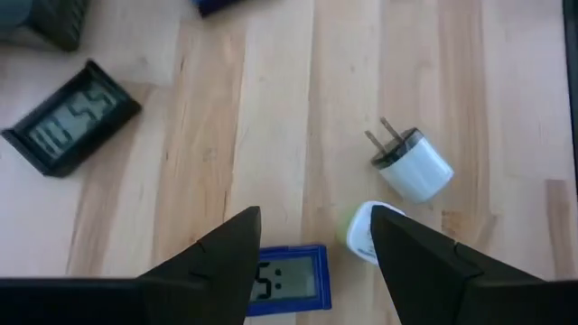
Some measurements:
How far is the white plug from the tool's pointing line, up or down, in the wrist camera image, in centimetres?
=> Up 0.1 cm.
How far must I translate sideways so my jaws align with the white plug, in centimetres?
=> Right 5.4 cm.
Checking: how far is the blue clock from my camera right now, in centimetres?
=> 15.7 cm.
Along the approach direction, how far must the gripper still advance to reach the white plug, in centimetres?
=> 5.1 cm.
